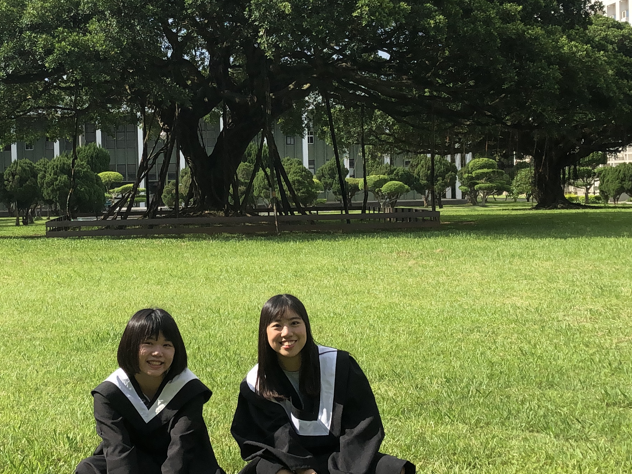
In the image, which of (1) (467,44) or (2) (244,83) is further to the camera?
(2) (244,83)

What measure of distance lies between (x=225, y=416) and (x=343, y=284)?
21.3ft

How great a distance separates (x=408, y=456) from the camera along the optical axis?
4.67 m

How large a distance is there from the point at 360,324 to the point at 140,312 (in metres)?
4.99

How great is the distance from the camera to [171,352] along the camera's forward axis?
12.8ft

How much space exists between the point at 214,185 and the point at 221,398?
750 inches

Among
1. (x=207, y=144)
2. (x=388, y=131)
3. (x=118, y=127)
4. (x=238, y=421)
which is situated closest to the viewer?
(x=238, y=421)

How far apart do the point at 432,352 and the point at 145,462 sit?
3867 mm

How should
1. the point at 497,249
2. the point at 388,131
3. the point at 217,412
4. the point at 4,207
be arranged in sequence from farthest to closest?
the point at 4,207
the point at 388,131
the point at 497,249
the point at 217,412

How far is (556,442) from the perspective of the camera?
4972 millimetres

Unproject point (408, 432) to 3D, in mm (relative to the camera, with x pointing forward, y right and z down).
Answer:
(5106, 478, 1018)

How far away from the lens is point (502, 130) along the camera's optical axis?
1285 inches

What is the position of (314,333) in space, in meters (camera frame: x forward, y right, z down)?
(8.43, -0.02, 0.84)

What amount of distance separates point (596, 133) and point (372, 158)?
10.5m

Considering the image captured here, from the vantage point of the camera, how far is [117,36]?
18.5m

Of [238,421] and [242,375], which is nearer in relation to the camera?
[238,421]

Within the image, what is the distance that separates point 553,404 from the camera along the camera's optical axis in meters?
5.78

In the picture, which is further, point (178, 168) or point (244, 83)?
point (178, 168)

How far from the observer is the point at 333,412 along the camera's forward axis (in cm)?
397

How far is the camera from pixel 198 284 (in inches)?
475

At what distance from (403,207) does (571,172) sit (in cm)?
2462

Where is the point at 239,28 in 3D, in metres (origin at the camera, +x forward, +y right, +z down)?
(19.90, -1.61, -4.40)

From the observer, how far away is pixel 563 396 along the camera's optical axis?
5981mm
